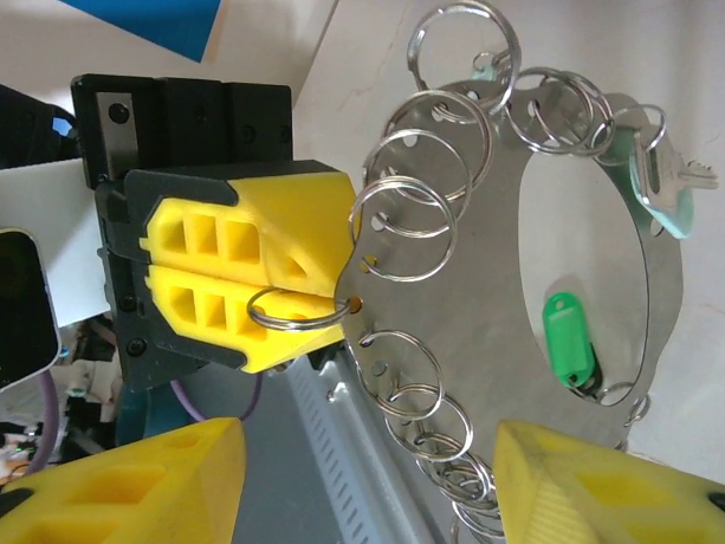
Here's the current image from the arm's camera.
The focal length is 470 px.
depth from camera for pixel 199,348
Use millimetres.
128
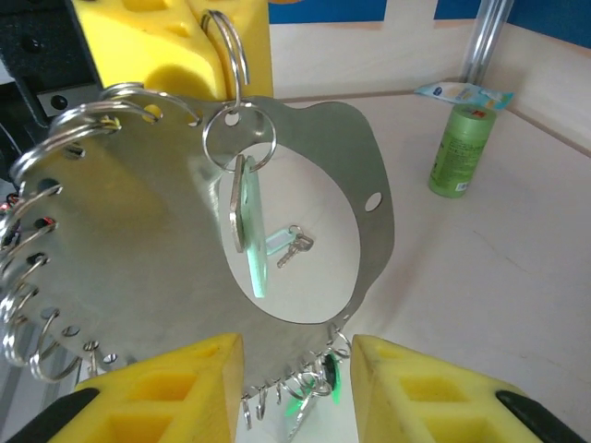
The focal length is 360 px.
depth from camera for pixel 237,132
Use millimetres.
90
